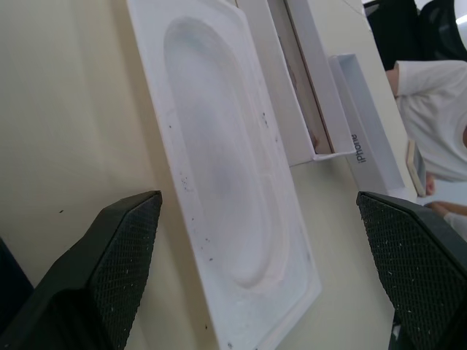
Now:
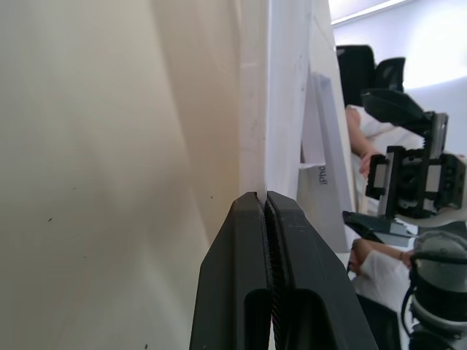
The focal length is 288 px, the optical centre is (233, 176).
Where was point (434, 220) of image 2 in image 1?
out of view
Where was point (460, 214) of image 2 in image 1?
out of view
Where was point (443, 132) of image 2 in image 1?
out of view
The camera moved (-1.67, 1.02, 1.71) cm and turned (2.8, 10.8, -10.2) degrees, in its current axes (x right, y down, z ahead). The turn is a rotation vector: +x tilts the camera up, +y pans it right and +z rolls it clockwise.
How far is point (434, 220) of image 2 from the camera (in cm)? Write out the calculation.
Match in image 1: out of view, so can't triangulate
Depth ~ 21.2 cm
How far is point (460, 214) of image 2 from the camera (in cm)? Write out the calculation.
Match in image 1: out of view, so can't triangulate
Depth ~ 20.2 cm
